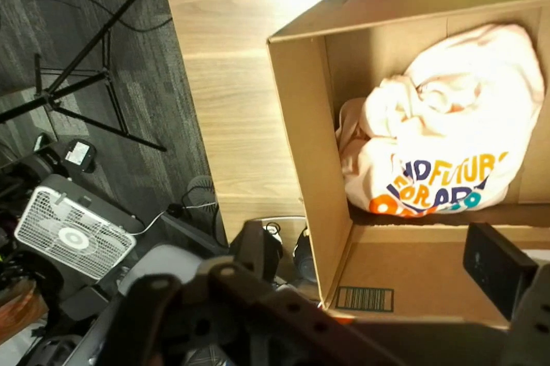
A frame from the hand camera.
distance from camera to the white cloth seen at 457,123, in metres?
0.524 m
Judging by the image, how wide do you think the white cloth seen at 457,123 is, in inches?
9.4 in
